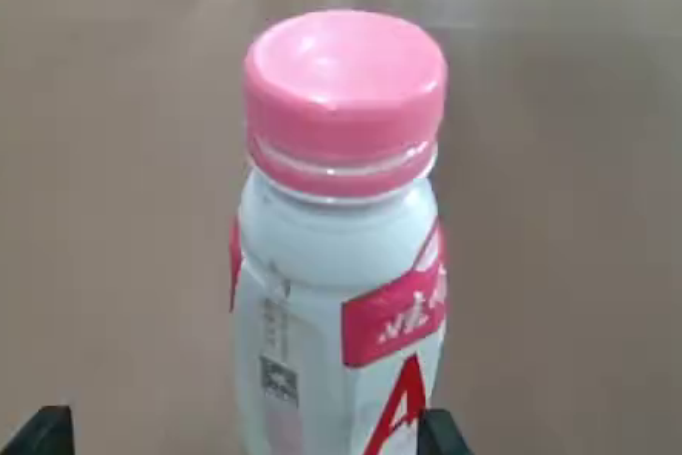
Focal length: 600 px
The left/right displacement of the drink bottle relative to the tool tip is 22 mm to the right.
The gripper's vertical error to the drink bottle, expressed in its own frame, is 31 mm up.
